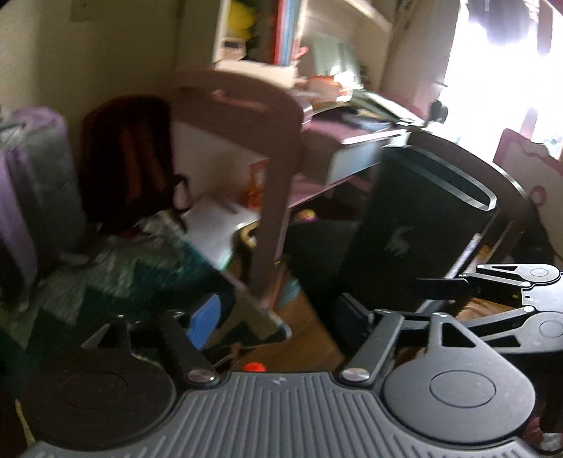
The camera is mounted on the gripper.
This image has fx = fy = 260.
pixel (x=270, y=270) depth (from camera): 626 mm
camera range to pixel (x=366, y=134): 503 mm
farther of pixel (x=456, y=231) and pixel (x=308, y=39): pixel (x=308, y=39)
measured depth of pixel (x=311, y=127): 434 mm
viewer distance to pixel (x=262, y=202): 542 mm
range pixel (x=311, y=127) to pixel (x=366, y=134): 144 mm
